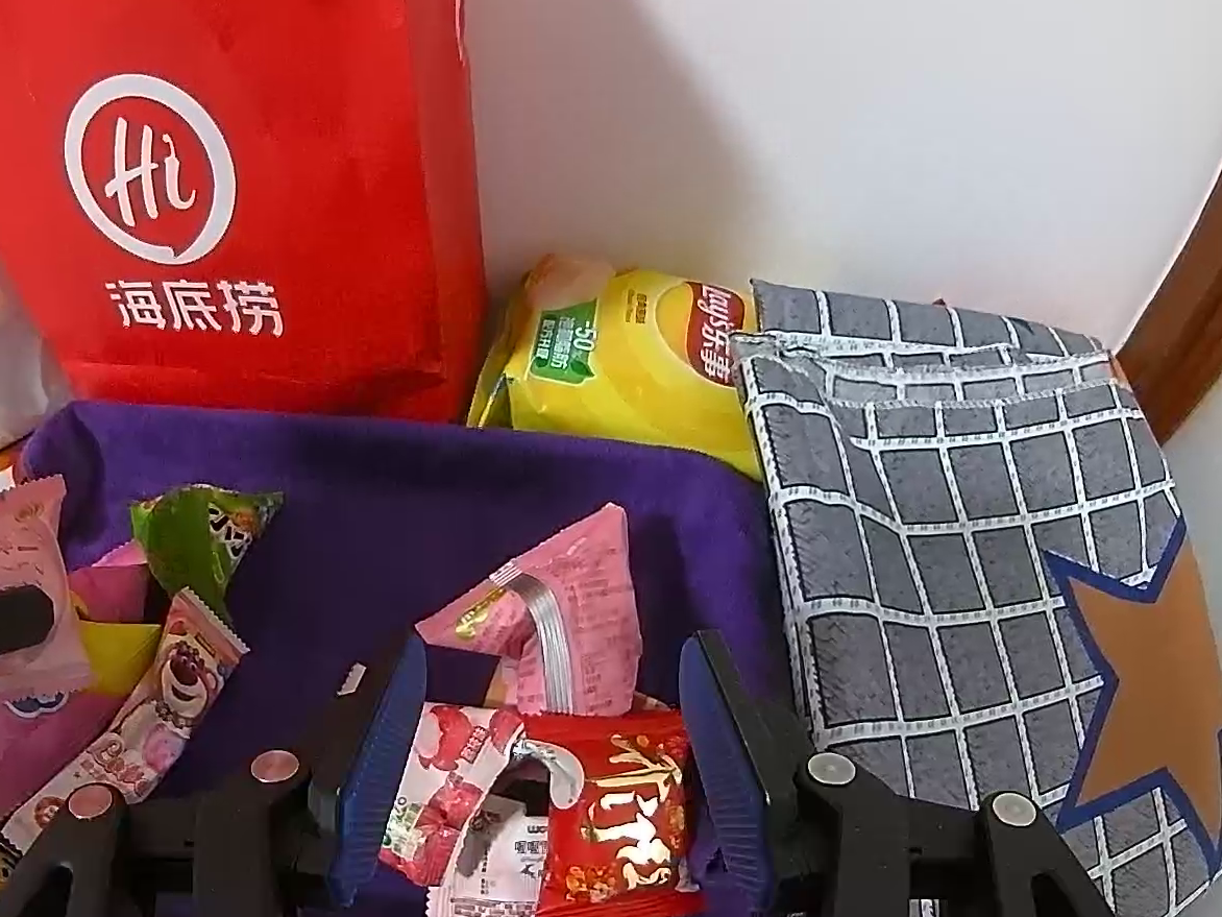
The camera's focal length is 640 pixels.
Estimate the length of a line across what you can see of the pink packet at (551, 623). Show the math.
Actual span ≈ 6.1 cm
Endpoints: (513, 559), (607, 716)
Span in pixels = √((607 − 513)² + (716 − 559)²) = 183 px
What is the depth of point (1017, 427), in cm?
25.9
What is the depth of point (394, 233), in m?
0.199
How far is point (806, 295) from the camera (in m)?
0.286
